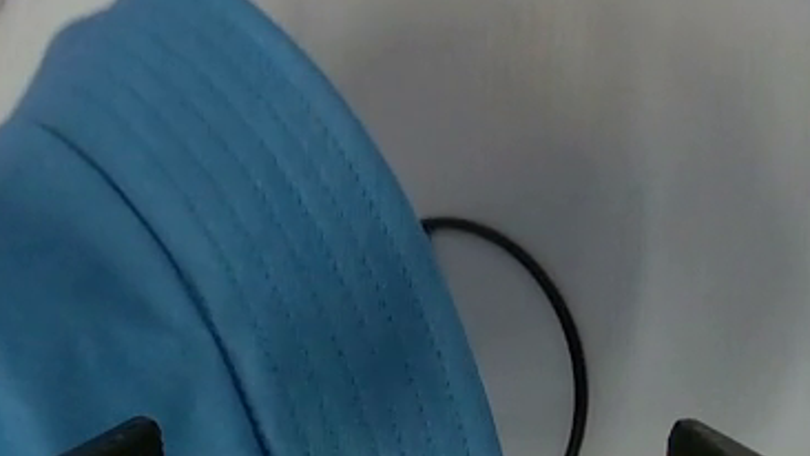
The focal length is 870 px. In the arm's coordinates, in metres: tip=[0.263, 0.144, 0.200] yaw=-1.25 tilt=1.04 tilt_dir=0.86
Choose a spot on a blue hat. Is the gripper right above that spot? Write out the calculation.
Blue hat: at (180, 244)
Spot straight below the gripper: (785, 355)
Gap right in the picture ≈ -0.062 m
Gap up in the picture ≈ 0.032 m
Picture right, in the arm's axes = (cos(yaw), sin(yaw)) = (cos(-1.25), sin(-1.25)) = (0.315, -0.949)
Picture up, in the arm's axes = (-sin(yaw), cos(yaw)) = (0.949, 0.315)
Move = gap right × picture right + gap up × picture up = -0.062 × (0.315, -0.949) + 0.032 × (0.949, 0.315) = (0.011, 0.069) m
Target = tip + move = (0.263, 0.144) + (0.011, 0.069) = (0.274, 0.213) m
Length of the move = √(0.011² + 0.069²) = 0.070 m
Lined up (within 0.02 m)? 0.070 ≥ 0.02, so no
